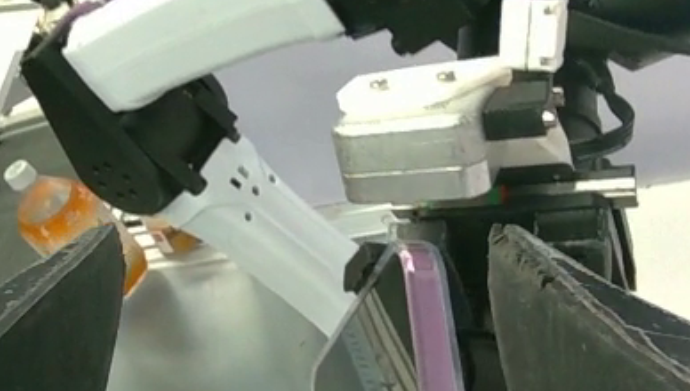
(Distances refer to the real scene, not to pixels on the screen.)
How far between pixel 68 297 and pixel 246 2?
24.4 centimetres

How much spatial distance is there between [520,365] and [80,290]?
7.2 cm

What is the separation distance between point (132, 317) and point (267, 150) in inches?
10.02

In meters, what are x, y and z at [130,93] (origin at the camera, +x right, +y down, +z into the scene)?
(-0.118, -0.056, 0.416)

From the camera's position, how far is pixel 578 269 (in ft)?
0.395

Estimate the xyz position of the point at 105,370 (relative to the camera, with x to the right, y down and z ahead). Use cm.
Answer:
(-4.2, 3.1, 13.6)

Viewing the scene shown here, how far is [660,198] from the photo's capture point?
75.1 centimetres

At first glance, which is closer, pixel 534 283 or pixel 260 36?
pixel 534 283

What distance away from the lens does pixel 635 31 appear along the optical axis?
0.275 meters

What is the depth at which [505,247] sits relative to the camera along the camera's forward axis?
13.9 centimetres

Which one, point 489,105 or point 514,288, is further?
point 489,105

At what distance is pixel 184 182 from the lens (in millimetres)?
464

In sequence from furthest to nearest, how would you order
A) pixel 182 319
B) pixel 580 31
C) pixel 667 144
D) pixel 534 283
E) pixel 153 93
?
pixel 182 319
pixel 667 144
pixel 153 93
pixel 580 31
pixel 534 283

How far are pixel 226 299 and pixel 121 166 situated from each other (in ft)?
1.420

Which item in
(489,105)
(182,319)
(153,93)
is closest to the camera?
(489,105)

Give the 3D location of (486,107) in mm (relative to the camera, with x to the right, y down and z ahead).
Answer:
(37, -23, 204)

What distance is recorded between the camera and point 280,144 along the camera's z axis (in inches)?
34.02

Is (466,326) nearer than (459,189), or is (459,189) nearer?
(459,189)

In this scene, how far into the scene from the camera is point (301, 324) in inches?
31.49

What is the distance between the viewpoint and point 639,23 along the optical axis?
0.273 metres

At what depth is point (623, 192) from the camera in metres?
0.245

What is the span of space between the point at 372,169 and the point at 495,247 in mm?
71

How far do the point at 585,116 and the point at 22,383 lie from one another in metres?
0.242
